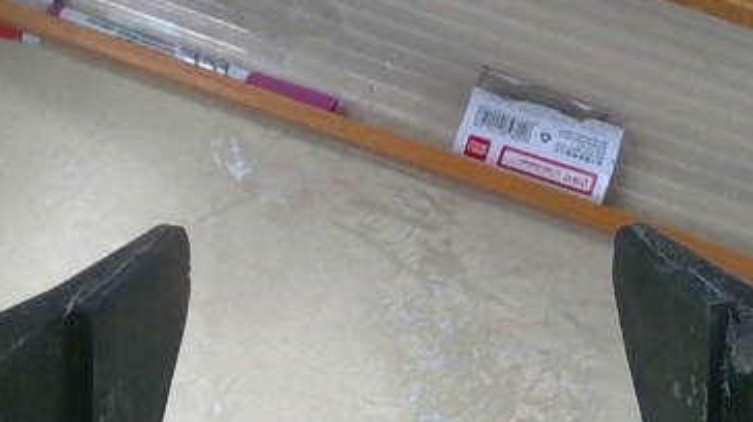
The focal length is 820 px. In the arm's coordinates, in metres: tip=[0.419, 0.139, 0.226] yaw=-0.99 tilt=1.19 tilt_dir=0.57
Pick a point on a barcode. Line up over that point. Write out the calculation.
Barcode: pixel (497, 121)
Going straight down, the gripper lands at: (393, 335)
Offset right in the picture ~ 0.046 m
Offset up in the picture ~ 0.090 m
Picture right, in the arm's axes = (cos(yaw), sin(yaw)) = (cos(-0.99), sin(-0.99)) = (0.549, -0.836)
Picture up, in the arm's axes = (-sin(yaw), cos(yaw)) = (0.836, 0.549)
Move = offset right * picture right + offset up * picture up = 0.046 * (0.549, -0.836) + 0.090 * (0.836, 0.549) = (0.100, 0.011) m
New position = tip + move = (0.419, 0.139) + (0.100, 0.011) = (0.519, 0.150) m
Length of the move = sqrt(0.100**2 + 0.011**2) = 0.101 m
Already lined up (within 0.02 m)? 0.101 >= 0.02, so no
